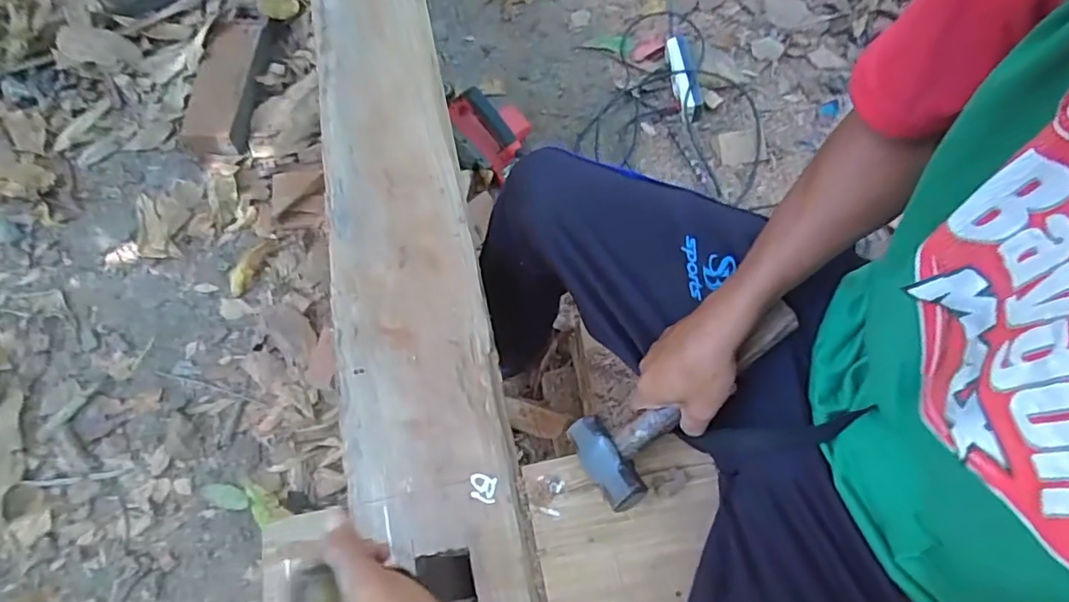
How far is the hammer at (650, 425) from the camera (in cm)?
50.3
